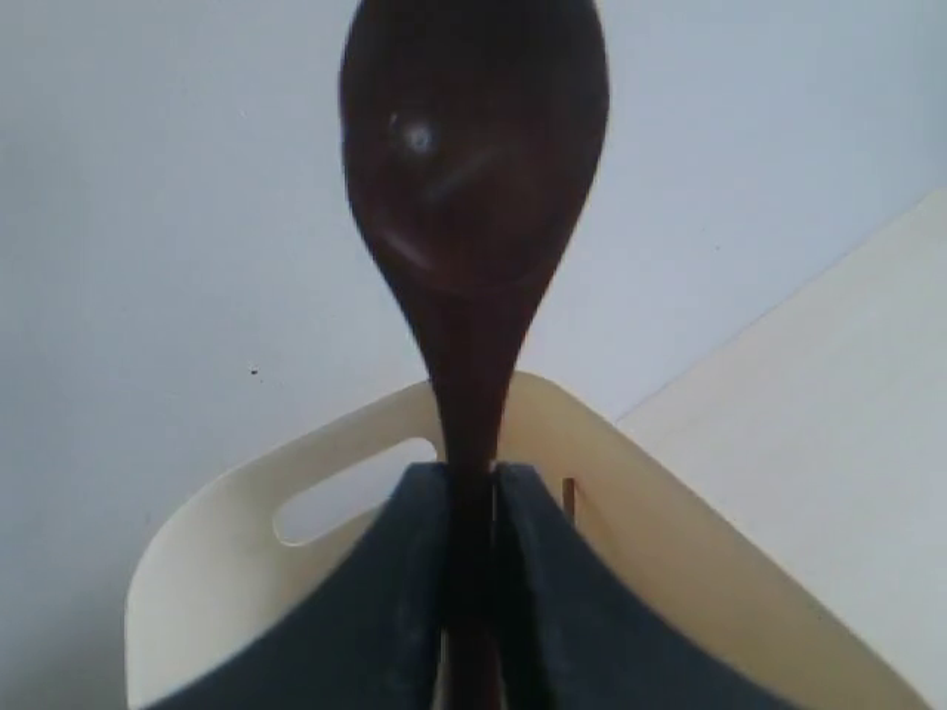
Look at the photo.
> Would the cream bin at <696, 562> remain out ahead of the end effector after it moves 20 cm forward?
No.
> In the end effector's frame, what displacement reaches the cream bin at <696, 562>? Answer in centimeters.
Right by 7.4 cm, down by 9.0 cm, forward by 10.1 cm.
